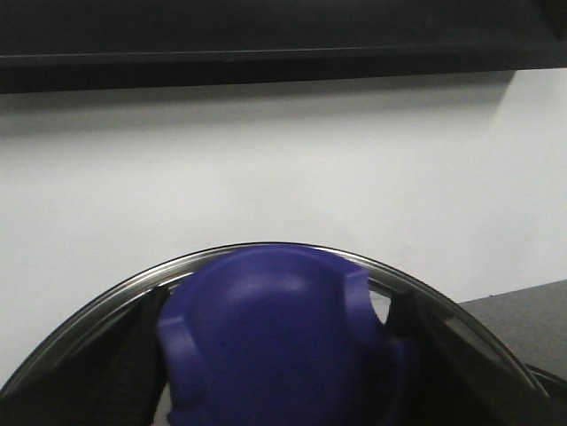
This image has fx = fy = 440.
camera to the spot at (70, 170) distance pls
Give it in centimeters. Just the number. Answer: 34.6
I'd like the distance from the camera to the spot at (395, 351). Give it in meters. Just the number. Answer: 0.098
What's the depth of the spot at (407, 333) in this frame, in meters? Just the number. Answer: 0.097
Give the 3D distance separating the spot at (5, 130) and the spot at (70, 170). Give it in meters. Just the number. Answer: 0.051
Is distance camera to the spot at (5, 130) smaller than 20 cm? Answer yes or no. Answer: No
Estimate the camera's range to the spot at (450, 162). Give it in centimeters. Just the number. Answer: 46.3
